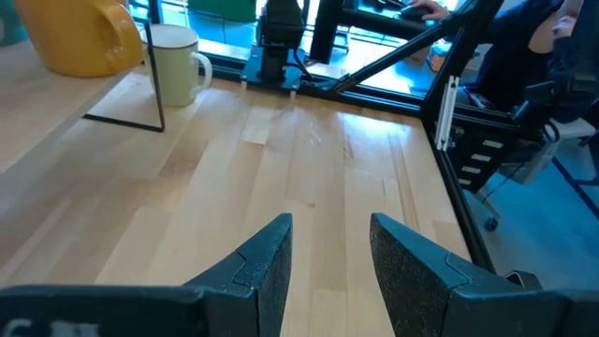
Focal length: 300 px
Does reaching the amber-yellow mug located at (84,34) mean moving the hand left or right?
I'd say left.

Given the gripper's current pointing direction, how far ahead of the fingertips is the amber-yellow mug located at (84,34)?
Close to 24.2cm.

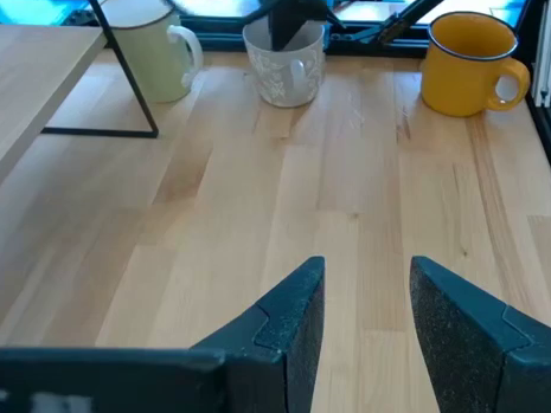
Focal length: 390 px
Does reaching the grey-beige patterned coffee mug located at (288,70) mean moving the hand left or right?
I'd say left.

Given the gripper's current pointing direction, how far ahead of the fingertips is the grey-beige patterned coffee mug located at (288,70)?
Close to 42.1cm.

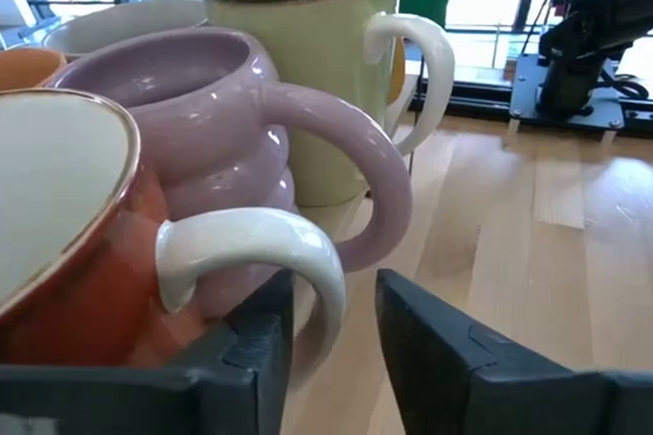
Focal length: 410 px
Does reaching the lilac ribbed mug located at (189,78) mean moving the hand left or right?
I'd say left.

Given the gripper's current pointing direction, how far ahead of the fingertips is the lilac ribbed mug located at (189,78)?
Close to 9.0cm.

